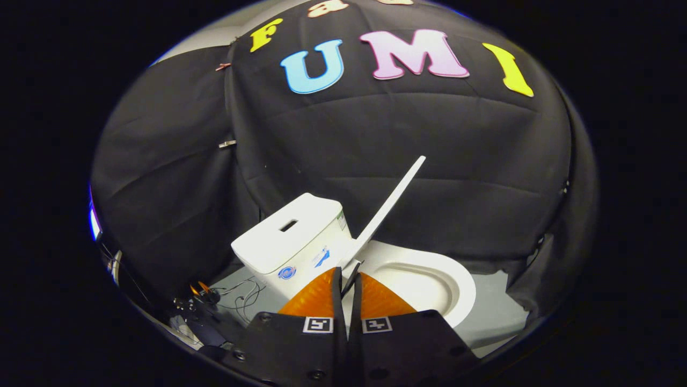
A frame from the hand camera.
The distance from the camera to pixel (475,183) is 20.0 inches.
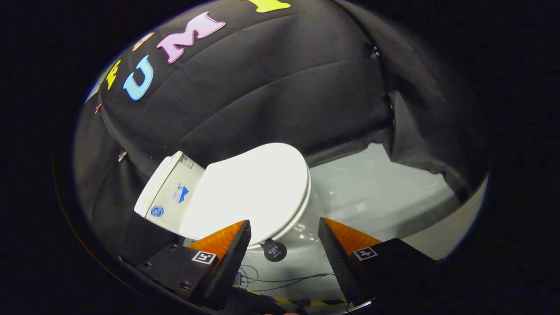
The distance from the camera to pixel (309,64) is 16.5 inches.
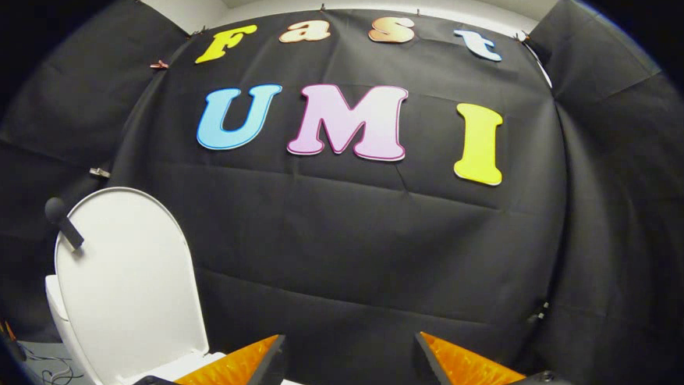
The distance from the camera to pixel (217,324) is 25.0 inches.
